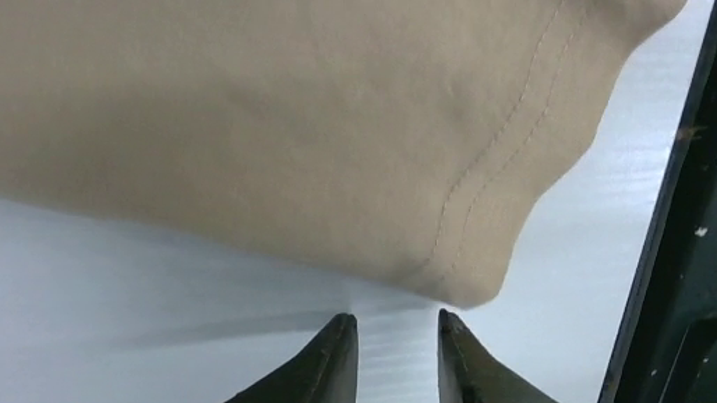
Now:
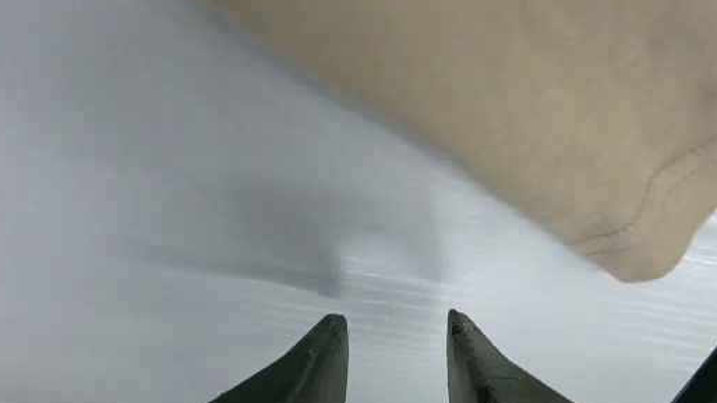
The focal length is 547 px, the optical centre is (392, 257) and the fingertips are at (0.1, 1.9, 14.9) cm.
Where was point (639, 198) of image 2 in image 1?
[434, 227]
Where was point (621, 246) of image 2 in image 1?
[436, 278]
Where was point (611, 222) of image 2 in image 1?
[410, 259]
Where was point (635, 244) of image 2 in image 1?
[446, 273]
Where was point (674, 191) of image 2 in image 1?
[475, 209]
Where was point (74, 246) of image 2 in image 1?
out of view
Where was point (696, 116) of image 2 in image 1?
[454, 135]
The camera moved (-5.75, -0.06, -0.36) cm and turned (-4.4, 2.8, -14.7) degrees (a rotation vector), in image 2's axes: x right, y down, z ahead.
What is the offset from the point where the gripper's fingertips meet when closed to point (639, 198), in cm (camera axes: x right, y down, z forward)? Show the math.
Match in image 1: (434, 227)
Lens distortion: small
Without the rotation = (434, 227) rotated by (4.4, -2.8, 14.7) degrees = (419, 194)
Shift in x = 419 − 639 = -220 px
Pixels from centre = 419 − 392 = 27 px
Depth = (focal length × move right − pixels from centre × move ahead) ÷ shift = (547 × (-5.75) − 27 × (-0.36)) ÷ (-220) = (-3145.25 − (-9.72)) ÷ (-220) = -3135.53 ÷ (-220) = 14.3 cm
Right of the camera = (x − centre x) × depth ÷ focal length = (639 − 392) × 14.3 ÷ 547 = 6.5 cm
Down from the camera = (y − centre y) × depth ÷ focal length = (198 − 257) × 14.3 ÷ 547 = -1.5 cm
Offset = (right, down, depth) − fingertips = (6.5, -1.5, 14.3) − (0.1, 1.9, 14.9) = (6.4, -3.4, -0.6) cm
Between the fingers? no
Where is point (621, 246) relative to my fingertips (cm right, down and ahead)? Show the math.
Match in image 1: (436, 278)
Lens distortion: small
Without the rotation = (436, 278) rotated by (4.4, -2.8, 14.7) degrees = (408, 243)
Shift in x = 408 − 621 = -213 px
Pixels from centre = 408 − 392 = 16 px
Depth = (focal length × move right − pixels from centre × move ahead) ÷ shift = (547 × (-5.75) − 16 × (-0.36)) ÷ (-213) = (-3145.25 − (-5.76)) ÷ (-213) = -3139.49 ÷ (-213) = 14.7 cm
Right of the camera = (x − centre x) × depth ÷ focal length = (621 − 392) × 14.7 ÷ 547 = 6.2 cm
Down from the camera = (y − centre y) × depth ÷ focal length = (246 − 257) × 14.7 ÷ 547 = -0.3 cm
Offset = (right, down, depth) − fingertips = (6.2, -0.3, 14.7) − (0.1, 1.9, 14.9) = (6.1, -2.2, -0.2) cm
Between the fingers? no
